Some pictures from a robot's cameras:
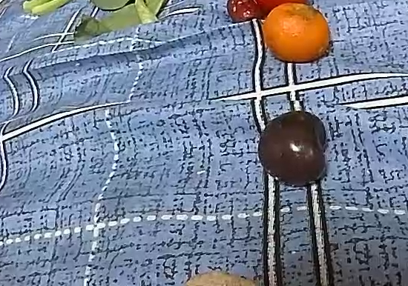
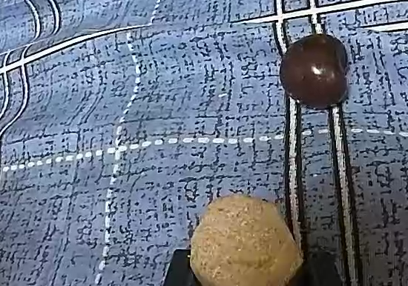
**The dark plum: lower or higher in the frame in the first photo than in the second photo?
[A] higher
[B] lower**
B

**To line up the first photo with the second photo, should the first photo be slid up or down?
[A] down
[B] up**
B

